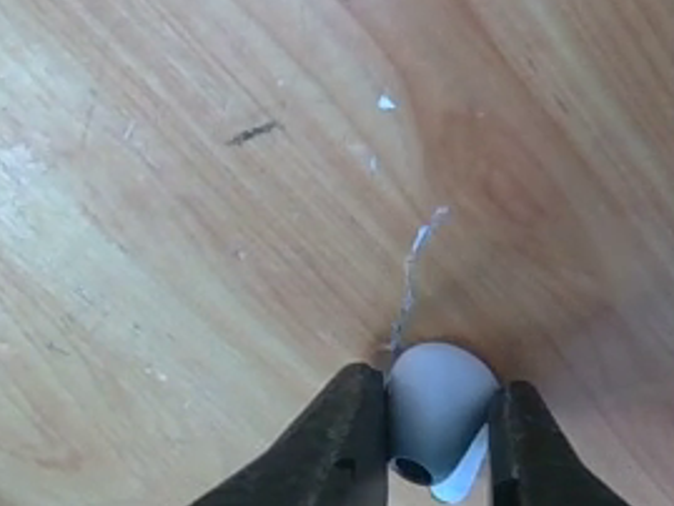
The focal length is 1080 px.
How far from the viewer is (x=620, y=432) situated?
150 mm

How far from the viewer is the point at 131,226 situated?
14.5 centimetres

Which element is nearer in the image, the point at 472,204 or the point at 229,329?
the point at 472,204

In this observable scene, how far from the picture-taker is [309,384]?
0.520ft

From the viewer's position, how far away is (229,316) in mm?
152

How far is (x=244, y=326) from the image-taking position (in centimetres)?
15.3

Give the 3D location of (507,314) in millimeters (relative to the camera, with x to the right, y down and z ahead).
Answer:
(23, 8, 140)

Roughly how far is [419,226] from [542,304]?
19mm

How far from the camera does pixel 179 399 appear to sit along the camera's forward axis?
16.7 centimetres

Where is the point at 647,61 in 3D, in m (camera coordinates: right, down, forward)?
(0.033, -0.020, 0.111)

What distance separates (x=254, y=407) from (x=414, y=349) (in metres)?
0.032

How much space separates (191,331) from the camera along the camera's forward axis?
156 mm

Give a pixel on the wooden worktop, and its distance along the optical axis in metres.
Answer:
(181, 41), 0.124 metres

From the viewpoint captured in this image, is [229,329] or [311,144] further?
[229,329]

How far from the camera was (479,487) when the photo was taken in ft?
0.540

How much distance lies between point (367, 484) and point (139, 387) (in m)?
0.063
